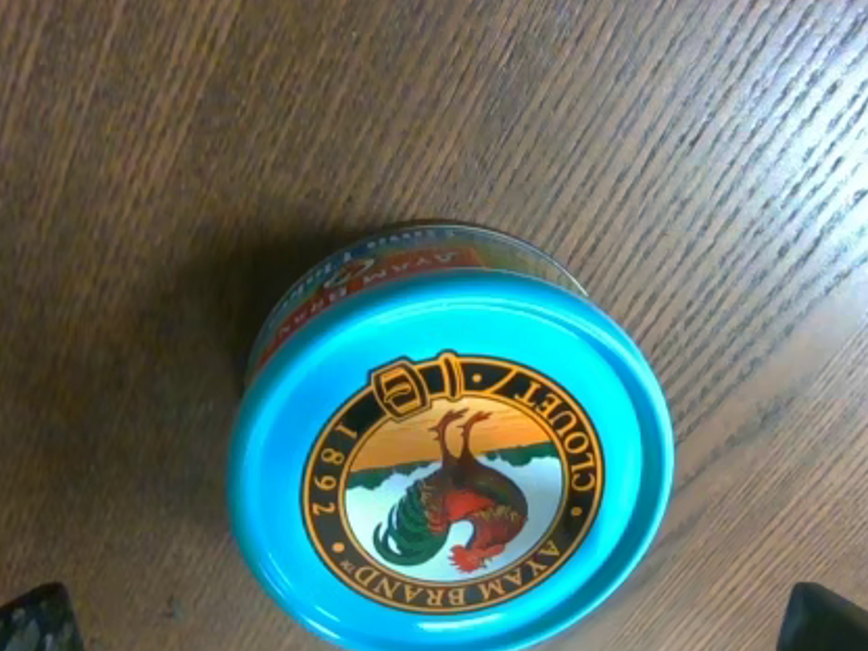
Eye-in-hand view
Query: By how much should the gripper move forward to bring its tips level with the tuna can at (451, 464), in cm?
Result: approximately 2.1 cm
